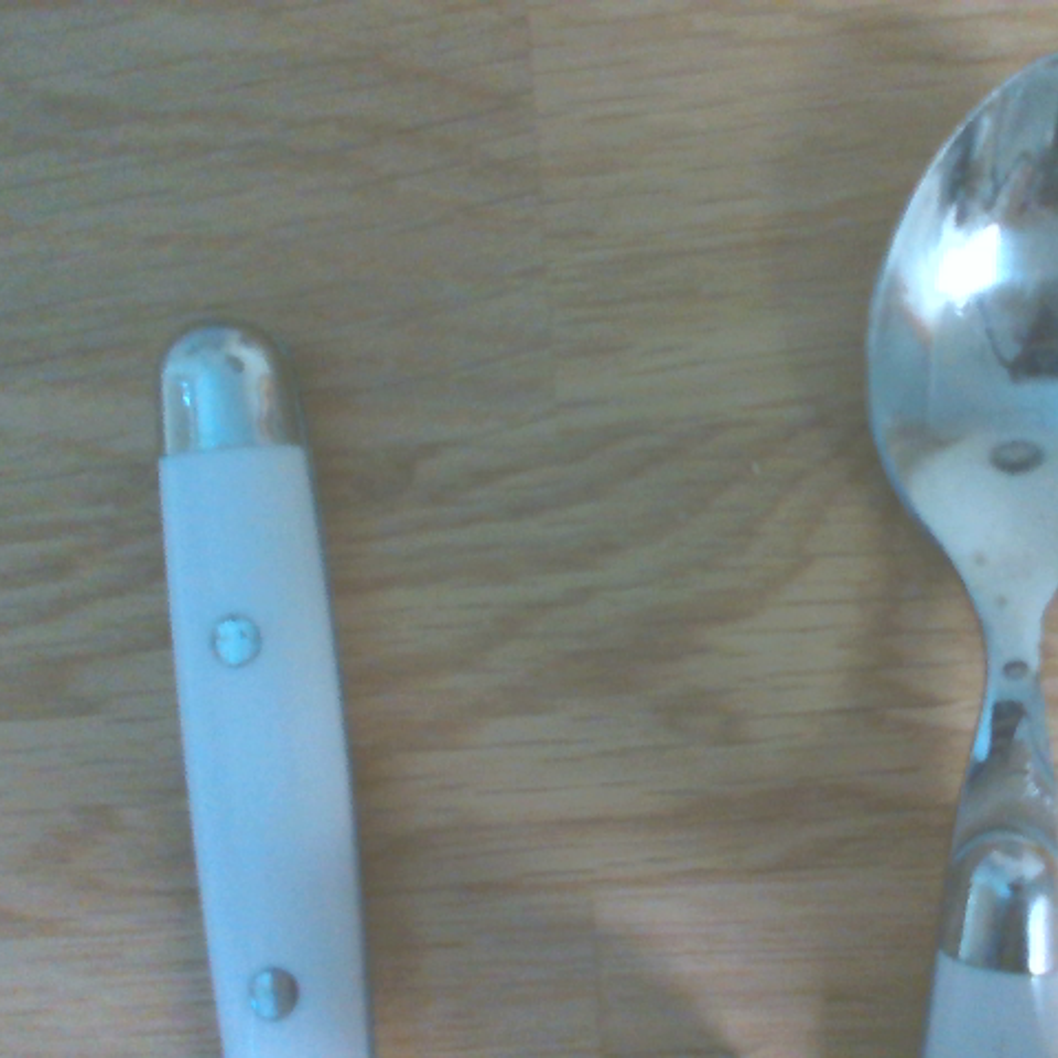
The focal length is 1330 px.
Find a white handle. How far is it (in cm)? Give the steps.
Position in the image: (254, 730)
Endpoints: (179, 704), (338, 686)
Size in the image = √((338 − 179)² + (704 − 686)²) = 160 px
Real size ≈ 1.6 cm
Distance from the camera = focal length × real size ÷ size in the image = 1330 × 1.6 ÷ 160 = 13.3 cm
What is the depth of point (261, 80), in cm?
15.0
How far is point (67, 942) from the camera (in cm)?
14.7
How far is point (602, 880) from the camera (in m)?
0.148
